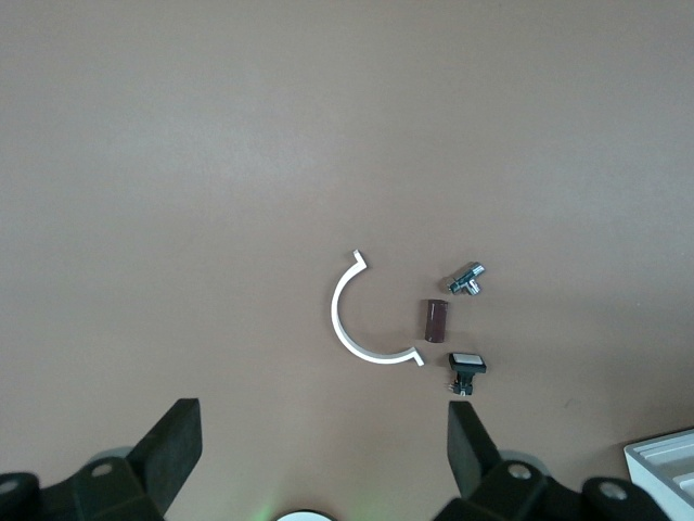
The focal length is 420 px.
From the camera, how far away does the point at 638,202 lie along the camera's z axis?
61.6 centimetres

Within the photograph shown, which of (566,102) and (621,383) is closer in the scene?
(566,102)

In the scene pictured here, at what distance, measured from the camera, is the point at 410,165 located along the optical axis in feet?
2.04

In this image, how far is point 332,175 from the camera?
62.6 cm

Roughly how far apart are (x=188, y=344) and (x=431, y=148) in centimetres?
48.3

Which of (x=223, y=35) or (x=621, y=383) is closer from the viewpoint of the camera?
(x=223, y=35)

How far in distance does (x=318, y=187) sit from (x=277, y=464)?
1.486 ft

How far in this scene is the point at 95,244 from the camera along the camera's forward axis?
25.66 inches

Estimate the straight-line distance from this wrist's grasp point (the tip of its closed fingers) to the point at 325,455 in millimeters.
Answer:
576

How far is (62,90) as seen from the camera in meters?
0.62

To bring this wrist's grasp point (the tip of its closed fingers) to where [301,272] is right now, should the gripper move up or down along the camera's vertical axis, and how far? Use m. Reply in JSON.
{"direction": "up", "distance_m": 0.050}

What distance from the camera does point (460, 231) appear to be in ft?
2.07

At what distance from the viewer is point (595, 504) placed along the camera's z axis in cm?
9.3

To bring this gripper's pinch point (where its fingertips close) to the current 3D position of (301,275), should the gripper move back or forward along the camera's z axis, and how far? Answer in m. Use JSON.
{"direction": "forward", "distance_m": 0.482}

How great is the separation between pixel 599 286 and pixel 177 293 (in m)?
0.65

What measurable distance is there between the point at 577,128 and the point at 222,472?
77.2cm

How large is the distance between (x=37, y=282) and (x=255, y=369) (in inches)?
14.70

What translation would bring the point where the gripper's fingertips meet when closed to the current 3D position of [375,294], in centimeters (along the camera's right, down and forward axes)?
(4.9, -1.7, 48.2)

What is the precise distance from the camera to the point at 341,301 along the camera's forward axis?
0.65m

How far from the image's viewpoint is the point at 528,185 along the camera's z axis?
618 millimetres

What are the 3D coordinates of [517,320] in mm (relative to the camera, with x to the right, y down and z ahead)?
(257, 85, 644)

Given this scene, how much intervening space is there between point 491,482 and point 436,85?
59.7 centimetres

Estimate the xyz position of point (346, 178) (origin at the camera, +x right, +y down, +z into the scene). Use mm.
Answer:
(-6, -129, 626)

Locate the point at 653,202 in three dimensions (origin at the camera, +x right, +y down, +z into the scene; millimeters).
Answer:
(447, -93, 615)

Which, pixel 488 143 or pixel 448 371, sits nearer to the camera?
pixel 488 143
